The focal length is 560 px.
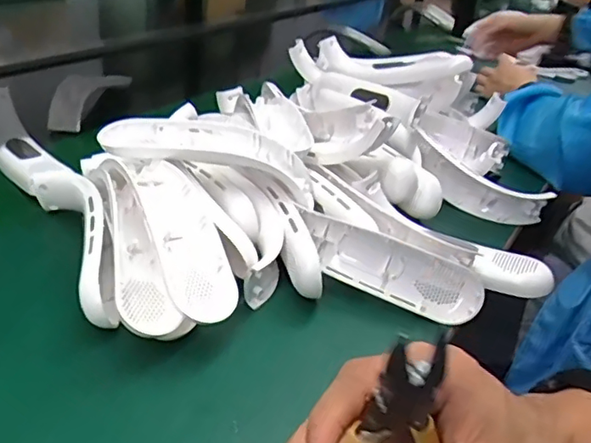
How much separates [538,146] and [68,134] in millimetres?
606

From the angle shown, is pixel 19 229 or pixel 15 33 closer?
pixel 19 229

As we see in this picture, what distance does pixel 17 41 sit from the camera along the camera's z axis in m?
1.95

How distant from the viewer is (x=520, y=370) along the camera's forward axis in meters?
0.84

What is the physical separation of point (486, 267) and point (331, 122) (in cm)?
24.4

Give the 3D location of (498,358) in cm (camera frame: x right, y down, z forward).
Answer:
(31.2, 21.1, 85.8)

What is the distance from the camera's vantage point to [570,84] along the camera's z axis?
120.0 cm

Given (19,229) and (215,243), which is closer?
(215,243)

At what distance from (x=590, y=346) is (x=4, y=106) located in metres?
0.82

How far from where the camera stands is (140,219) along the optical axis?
449 millimetres

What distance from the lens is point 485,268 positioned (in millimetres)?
496

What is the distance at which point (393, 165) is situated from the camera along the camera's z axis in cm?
57.1

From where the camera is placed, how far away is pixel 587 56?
108.3 cm

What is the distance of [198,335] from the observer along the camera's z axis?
16.71 inches

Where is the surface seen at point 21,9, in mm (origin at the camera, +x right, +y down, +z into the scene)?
(-916, -709, 1869)

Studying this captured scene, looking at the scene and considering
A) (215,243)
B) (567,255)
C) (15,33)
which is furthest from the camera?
(15,33)

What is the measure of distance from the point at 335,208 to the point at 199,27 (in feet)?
4.23

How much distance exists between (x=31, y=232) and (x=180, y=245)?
0.18 metres

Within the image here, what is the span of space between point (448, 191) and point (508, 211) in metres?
0.07

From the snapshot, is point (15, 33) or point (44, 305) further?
point (15, 33)

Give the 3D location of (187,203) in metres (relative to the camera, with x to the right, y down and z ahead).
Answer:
(-0.090, -0.015, 0.465)

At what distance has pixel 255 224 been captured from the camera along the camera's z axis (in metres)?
0.49

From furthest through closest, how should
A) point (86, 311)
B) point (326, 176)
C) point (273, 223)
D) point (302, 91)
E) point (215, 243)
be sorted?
point (302, 91) > point (326, 176) > point (273, 223) > point (215, 243) > point (86, 311)
